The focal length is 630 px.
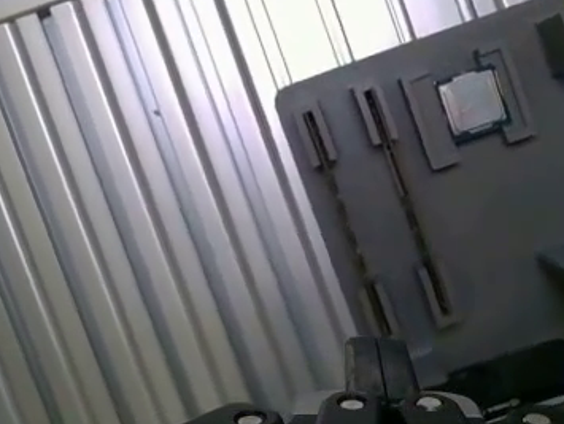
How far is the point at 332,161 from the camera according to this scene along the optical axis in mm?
352

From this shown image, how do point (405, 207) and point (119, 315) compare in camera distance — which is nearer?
point (405, 207)

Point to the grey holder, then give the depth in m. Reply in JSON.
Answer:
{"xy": [506, 227], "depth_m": 0.365}

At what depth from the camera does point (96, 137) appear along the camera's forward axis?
38.0 cm

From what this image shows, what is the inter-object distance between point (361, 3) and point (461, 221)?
0.142 metres

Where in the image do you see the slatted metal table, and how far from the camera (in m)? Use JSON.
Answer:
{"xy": [142, 175], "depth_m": 0.380}

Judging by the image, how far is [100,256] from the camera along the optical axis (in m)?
0.386

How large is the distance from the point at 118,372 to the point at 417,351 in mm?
179

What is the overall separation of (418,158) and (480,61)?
66 mm

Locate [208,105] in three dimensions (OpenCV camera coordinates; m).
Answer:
(-0.043, -0.063, 0.373)

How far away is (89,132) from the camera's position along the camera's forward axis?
1.246 feet

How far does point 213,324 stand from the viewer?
387 mm

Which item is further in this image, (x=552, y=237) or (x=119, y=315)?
(x=119, y=315)

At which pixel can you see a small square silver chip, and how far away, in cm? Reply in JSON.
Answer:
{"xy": [469, 102], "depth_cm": 34.7}

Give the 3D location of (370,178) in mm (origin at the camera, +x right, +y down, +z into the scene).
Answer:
(52, -20, 365)

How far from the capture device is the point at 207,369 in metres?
0.390

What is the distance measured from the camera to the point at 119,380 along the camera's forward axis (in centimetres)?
39.4

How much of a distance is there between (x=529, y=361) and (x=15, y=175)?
0.311 metres

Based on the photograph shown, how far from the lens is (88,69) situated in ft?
1.229
